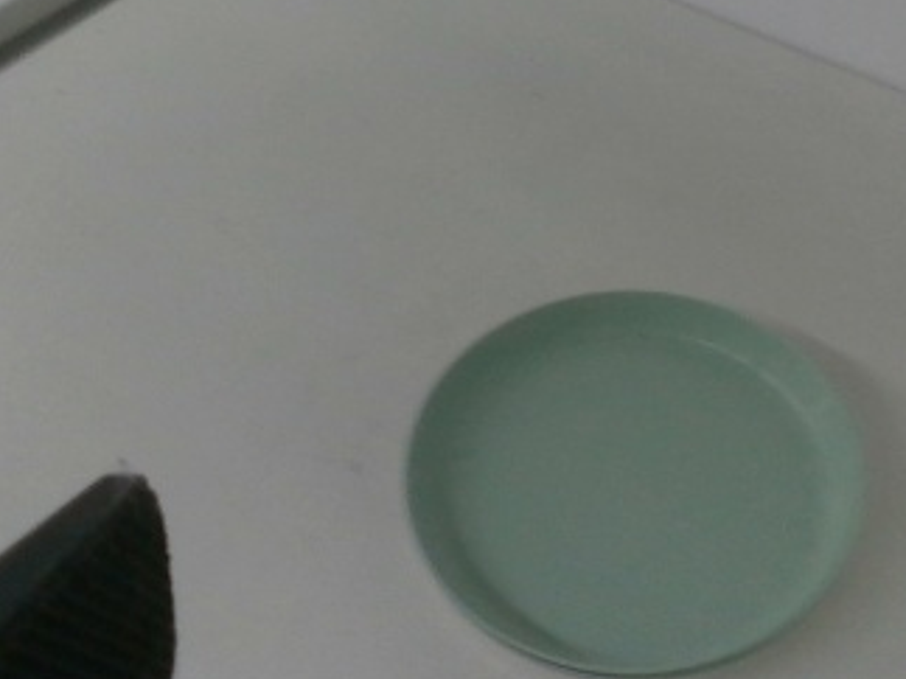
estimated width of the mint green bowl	18.7 centimetres
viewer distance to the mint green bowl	54.4 centimetres
